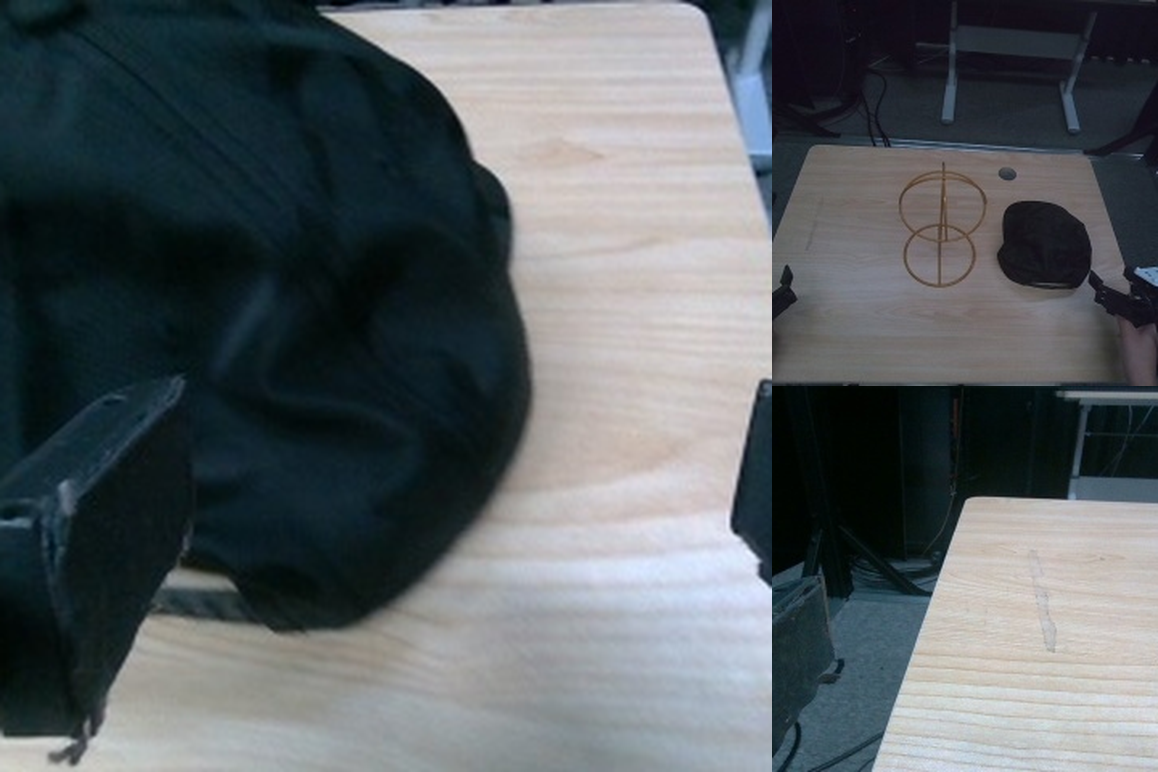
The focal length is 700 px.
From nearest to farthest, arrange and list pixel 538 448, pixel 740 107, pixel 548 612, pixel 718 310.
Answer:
pixel 548 612
pixel 538 448
pixel 718 310
pixel 740 107

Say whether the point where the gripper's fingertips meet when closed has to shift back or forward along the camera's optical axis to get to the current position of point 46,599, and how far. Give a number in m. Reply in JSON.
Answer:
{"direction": "back", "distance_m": 0.049}

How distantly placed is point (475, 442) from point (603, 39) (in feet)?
1.067

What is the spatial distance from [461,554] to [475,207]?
92mm

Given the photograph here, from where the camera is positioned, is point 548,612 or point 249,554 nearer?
point 249,554

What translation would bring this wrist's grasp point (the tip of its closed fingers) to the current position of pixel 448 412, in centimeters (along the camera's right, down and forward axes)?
(0.5, 0.0, 5.7)

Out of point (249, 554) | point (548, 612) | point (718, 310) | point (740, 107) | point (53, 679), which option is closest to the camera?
point (53, 679)

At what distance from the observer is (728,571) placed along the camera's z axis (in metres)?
0.176

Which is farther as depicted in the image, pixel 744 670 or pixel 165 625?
pixel 165 625

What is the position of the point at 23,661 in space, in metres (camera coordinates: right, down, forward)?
(-0.034, 0.026, 0.065)

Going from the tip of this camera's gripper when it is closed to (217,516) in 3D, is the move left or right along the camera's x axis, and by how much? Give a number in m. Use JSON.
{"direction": "left", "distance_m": 0.047}

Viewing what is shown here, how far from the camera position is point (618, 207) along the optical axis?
0.287 m

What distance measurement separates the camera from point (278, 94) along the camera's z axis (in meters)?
0.155

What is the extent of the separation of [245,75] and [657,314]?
0.160 m

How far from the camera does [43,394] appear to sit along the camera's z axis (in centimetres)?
14.7

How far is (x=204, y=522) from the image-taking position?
0.501ft

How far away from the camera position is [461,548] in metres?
0.189

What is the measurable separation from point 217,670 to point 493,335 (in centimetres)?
10.9

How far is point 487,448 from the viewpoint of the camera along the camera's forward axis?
179 millimetres

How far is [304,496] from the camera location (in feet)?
0.513

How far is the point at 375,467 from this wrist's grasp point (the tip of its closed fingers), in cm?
5.1

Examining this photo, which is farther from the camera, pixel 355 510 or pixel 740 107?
pixel 740 107

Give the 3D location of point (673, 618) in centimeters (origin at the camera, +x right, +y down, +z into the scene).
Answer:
(7.1, 5.7, 17.0)

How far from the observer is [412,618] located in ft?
0.581

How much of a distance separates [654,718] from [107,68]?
18.2 cm

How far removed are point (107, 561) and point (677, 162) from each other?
305mm

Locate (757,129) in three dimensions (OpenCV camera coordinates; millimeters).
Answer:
(722, -497, 1340)
